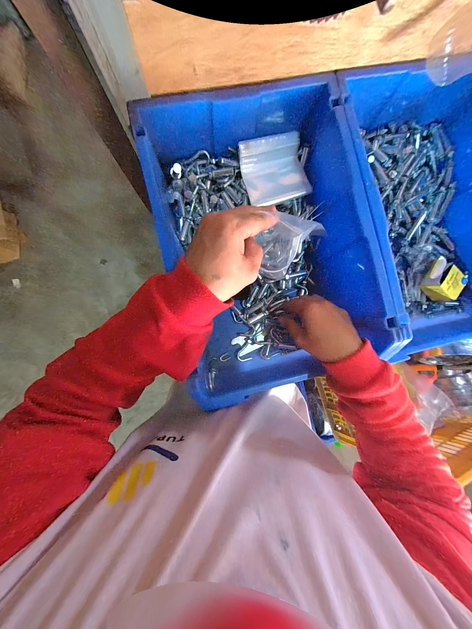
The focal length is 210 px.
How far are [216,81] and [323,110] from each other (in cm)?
16.4

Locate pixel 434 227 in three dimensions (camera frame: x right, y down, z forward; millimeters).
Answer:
(405, -177, 425)

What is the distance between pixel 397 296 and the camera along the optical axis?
28.4 centimetres

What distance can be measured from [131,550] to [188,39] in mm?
491

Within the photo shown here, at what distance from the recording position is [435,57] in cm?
26.1

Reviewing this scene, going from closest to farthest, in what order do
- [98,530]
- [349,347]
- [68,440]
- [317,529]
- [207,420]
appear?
[98,530]
[317,529]
[68,440]
[349,347]
[207,420]

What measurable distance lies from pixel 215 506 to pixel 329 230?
41.1cm

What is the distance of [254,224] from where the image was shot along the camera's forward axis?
21.4 centimetres

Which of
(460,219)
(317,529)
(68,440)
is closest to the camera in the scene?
(317,529)

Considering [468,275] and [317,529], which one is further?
[468,275]

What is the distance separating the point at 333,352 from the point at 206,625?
263mm

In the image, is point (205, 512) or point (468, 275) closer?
point (205, 512)

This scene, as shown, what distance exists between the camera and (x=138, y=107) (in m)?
0.281

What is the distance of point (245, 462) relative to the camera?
0.239 metres

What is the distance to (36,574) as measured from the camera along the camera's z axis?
13.8 cm

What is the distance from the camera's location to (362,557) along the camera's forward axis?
6.82 inches

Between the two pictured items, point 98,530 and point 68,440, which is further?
point 68,440

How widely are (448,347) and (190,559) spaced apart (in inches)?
27.90

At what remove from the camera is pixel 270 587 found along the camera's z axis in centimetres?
14.3

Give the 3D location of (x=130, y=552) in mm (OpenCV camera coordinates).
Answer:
(-77, 172, 150)

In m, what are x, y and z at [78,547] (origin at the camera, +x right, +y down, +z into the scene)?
(-0.114, 0.168, 0.151)

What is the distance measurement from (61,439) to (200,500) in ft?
0.510

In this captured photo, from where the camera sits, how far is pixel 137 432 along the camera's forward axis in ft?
0.984
